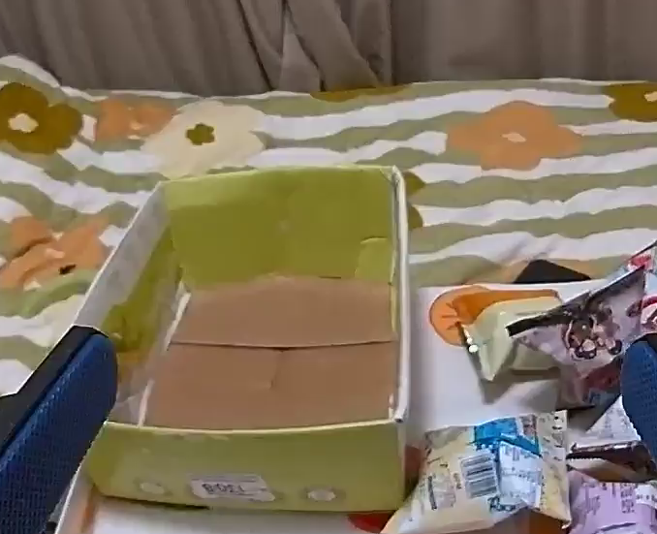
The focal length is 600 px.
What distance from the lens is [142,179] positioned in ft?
4.093

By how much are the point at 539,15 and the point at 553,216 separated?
697 mm

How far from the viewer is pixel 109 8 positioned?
1441 millimetres

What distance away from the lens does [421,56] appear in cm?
148.0

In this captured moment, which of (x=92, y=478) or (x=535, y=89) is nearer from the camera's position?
(x=92, y=478)

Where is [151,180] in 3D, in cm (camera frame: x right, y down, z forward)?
(-38.2, -17.7, 123.2)

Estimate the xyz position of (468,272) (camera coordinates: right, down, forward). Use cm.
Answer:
(21.7, 1.1, 91.1)

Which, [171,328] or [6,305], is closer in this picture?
[171,328]

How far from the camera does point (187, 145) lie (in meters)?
1.337

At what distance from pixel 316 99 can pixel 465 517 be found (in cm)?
128.3

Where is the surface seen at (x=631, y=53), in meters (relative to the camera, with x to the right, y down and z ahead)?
(0.833, -0.567, 1.407)

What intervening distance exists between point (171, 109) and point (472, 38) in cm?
82.0

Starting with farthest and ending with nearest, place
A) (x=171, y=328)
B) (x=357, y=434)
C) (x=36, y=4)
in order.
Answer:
(x=36, y=4), (x=171, y=328), (x=357, y=434)

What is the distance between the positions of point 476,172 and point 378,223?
614mm

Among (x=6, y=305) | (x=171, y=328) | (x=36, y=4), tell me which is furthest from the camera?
(x=36, y=4)

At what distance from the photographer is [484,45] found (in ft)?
4.661

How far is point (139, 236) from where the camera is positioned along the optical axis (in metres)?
0.570

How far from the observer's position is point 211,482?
1.323 feet

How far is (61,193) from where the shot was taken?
1190 millimetres

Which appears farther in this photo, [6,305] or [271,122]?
[271,122]

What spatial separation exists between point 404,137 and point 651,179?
54.8 cm

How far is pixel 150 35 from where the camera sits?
4.922ft

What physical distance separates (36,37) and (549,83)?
1.459 metres
